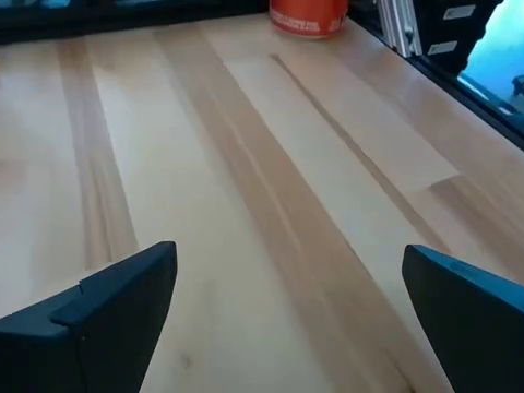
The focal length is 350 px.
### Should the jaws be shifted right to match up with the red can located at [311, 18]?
yes

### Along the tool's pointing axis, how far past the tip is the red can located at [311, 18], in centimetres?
21.0 centimetres

